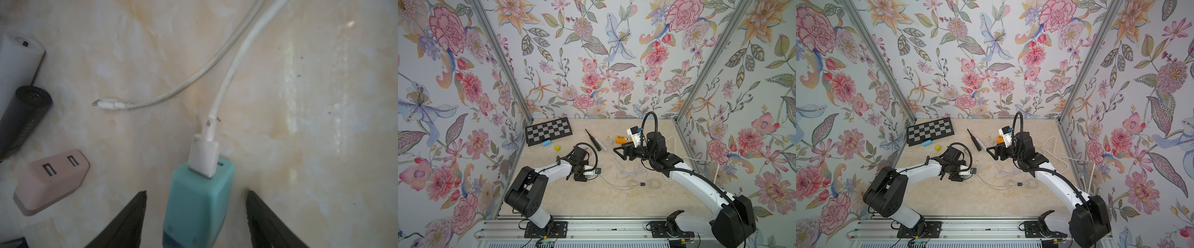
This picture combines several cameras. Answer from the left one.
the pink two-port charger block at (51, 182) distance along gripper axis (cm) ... 2.4
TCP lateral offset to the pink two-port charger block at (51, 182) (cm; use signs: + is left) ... 12.7
